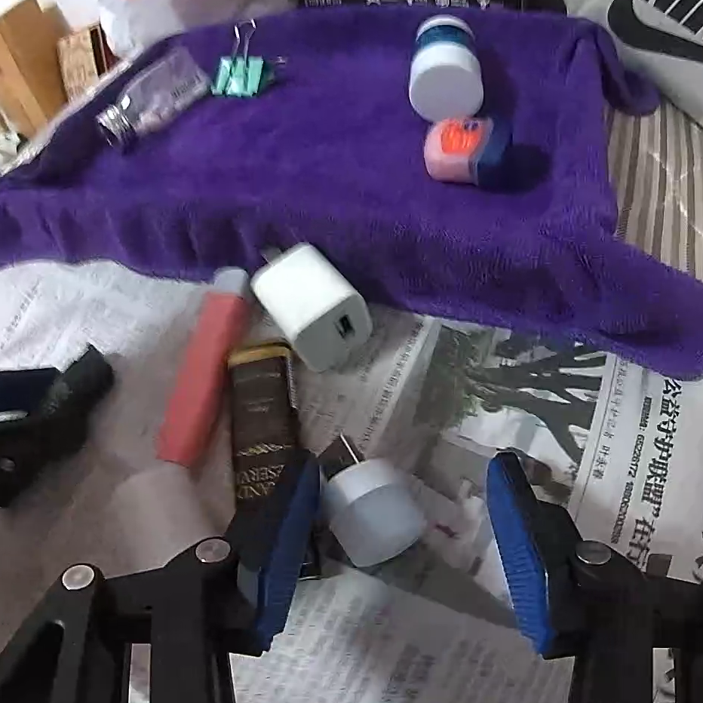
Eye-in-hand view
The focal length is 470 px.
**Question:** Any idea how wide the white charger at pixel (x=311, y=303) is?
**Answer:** 0.024 meters

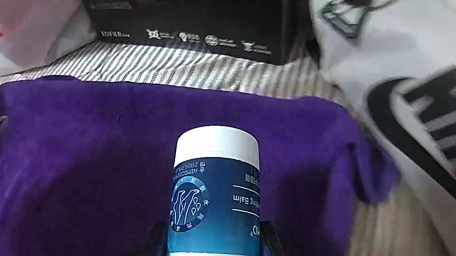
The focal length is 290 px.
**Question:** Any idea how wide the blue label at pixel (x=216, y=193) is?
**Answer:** 0.034 meters

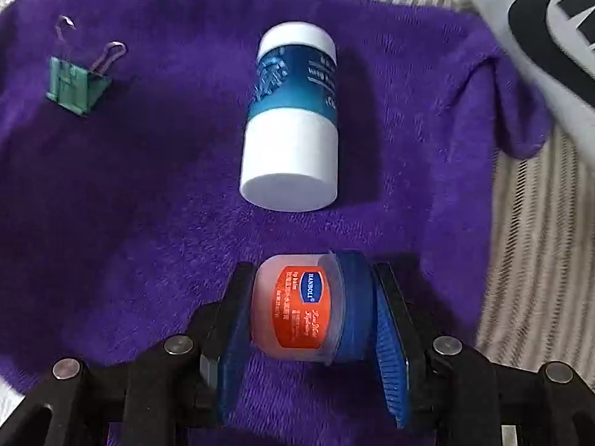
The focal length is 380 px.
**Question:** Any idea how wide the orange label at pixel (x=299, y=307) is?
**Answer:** 0.017 meters

